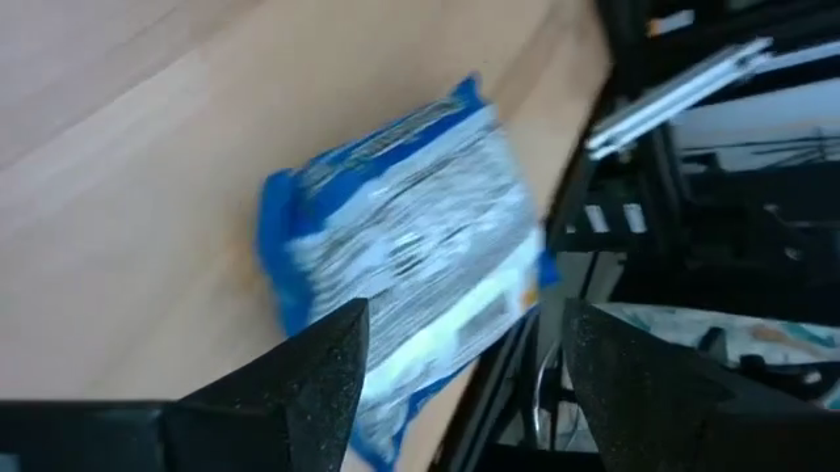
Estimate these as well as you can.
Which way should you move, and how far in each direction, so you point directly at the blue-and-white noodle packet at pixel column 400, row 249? 17 millimetres left / 7 millimetres up.
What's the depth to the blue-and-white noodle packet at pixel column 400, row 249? Approx. 132 millimetres.
